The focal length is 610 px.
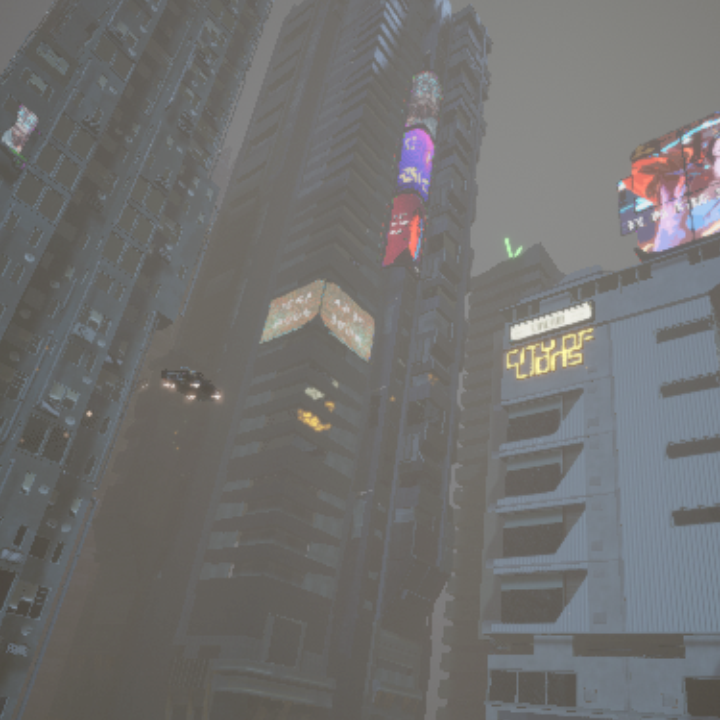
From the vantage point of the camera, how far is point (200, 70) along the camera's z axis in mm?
58807

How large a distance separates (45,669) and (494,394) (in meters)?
56.4

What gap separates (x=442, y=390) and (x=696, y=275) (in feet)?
90.5

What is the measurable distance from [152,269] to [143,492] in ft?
66.4

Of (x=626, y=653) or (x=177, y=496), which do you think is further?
(x=177, y=496)

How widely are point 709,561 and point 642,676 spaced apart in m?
10.1

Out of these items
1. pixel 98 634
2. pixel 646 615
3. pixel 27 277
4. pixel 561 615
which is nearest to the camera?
pixel 27 277

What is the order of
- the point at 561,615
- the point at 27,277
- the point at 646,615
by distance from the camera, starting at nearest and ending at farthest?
the point at 27,277
the point at 646,615
the point at 561,615

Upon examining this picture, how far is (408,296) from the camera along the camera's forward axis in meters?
73.4

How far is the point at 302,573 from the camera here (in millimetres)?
53635

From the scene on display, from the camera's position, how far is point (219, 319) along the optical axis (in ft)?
228

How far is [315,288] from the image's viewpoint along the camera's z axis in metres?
67.8

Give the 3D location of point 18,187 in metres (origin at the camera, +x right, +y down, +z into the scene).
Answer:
(-21.71, -10.68, 42.43)

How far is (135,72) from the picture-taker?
54780mm

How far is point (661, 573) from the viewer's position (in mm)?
45442

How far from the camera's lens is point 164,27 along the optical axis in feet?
193

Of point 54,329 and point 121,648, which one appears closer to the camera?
point 54,329

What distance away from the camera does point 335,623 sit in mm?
53422

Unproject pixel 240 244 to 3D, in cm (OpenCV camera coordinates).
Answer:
(-1385, -1308, 7591)

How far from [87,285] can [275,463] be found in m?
21.7

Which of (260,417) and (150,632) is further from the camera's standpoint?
(260,417)

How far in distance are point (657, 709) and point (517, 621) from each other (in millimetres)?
13378

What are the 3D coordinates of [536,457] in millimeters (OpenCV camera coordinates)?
(17524, 9885, 58971)
